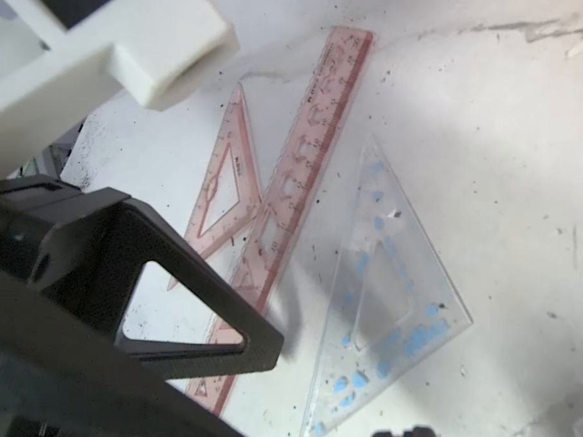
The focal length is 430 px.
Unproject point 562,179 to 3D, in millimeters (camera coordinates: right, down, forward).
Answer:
(83, -11, 118)

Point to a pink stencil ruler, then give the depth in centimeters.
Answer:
[317, 150], 20.7 centimeters

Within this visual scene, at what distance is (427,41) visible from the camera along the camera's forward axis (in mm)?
170

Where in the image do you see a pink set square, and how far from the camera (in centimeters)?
(224, 185), 26.2 centimeters

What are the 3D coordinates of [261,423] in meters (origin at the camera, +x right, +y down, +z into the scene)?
(-0.011, 0.083, 0.198)

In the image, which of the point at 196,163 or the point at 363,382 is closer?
the point at 363,382

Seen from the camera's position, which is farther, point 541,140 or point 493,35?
point 493,35

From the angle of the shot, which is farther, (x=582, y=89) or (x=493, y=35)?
(x=493, y=35)

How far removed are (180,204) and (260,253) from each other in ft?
0.303

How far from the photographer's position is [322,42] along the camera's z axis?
0.222m

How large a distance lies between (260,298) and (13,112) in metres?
0.122

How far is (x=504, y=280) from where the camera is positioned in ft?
0.415

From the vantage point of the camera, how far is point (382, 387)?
154mm

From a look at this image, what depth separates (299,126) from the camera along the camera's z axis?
22.2 cm

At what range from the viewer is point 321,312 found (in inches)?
7.27

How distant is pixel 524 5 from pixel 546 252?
84 mm

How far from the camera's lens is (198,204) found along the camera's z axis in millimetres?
279

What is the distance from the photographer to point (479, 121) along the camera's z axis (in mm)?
144

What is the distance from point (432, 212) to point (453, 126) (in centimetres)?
3.2
